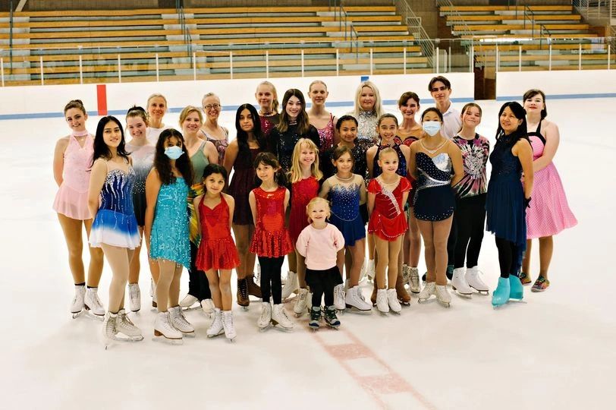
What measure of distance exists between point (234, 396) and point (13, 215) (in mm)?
4909

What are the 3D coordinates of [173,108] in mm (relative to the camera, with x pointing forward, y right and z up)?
(18375, -3168, 2258)

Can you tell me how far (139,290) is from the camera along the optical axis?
468 centimetres

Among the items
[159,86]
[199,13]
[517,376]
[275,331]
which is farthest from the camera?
[199,13]

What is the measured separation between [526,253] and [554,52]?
55.6 ft

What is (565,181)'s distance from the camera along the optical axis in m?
8.77

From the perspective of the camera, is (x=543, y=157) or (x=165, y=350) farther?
(x=543, y=157)

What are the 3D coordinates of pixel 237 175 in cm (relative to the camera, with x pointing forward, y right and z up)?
(462, -42, 18)

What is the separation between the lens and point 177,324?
4.23 m

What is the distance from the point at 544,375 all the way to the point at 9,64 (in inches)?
642

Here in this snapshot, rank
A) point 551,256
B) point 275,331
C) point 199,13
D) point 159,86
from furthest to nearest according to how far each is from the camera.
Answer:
point 199,13, point 159,86, point 551,256, point 275,331

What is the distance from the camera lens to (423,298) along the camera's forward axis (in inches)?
184

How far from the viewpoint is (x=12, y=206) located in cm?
796

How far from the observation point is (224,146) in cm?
484

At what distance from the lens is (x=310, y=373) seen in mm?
3629

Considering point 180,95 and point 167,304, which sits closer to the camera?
point 167,304

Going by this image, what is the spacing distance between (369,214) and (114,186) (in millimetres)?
1465

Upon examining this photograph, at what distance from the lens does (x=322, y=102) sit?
4.91 meters

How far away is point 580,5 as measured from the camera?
84.2ft

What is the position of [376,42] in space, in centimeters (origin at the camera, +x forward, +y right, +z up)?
(2009, 177, 417)

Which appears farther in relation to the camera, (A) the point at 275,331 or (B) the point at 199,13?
(B) the point at 199,13

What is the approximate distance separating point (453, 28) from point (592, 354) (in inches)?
854

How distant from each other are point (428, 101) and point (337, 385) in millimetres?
17072
